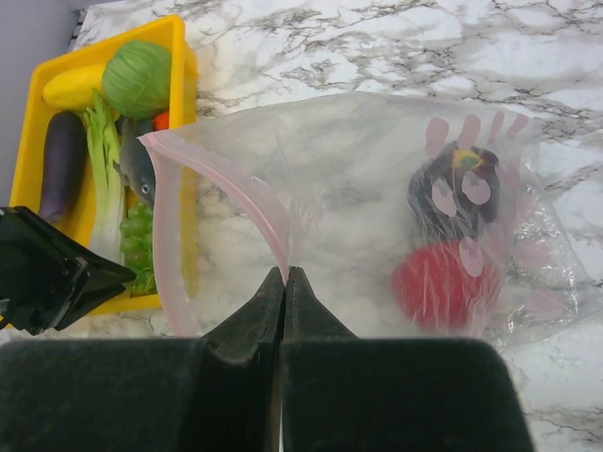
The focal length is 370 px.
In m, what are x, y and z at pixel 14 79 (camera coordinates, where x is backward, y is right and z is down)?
(-0.593, -0.469, -0.241)

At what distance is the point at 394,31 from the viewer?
17.36 inches

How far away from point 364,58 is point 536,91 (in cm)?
19.0

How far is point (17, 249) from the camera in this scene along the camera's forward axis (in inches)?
11.39

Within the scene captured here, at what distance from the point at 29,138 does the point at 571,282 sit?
2.128ft

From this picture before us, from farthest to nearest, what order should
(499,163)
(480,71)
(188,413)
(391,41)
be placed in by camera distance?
(391,41)
(480,71)
(499,163)
(188,413)

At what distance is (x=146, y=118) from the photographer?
0.471 meters

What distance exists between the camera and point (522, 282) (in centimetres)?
31.9

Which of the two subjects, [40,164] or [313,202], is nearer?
[313,202]

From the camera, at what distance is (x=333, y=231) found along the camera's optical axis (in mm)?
389

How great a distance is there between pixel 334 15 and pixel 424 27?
11.9cm

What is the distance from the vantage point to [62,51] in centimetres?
66.4

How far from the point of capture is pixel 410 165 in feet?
1.268

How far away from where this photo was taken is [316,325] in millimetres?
89

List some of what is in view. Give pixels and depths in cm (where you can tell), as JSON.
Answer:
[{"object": "aubergine", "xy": [64, 165], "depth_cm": 49.0}, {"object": "green round toy", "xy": [137, 80], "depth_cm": 43.4}, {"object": "dark purple toy", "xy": [453, 193], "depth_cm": 35.4}, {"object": "red toy", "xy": [441, 284], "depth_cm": 32.6}, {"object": "zip-top bag", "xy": [358, 187], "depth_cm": 39.6}, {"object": "pinkish zipper", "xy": [227, 173]}]

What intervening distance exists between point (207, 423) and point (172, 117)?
0.429 m

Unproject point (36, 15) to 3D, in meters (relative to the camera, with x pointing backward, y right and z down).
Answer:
(-0.619, -0.453, -0.359)

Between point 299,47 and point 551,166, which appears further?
point 299,47
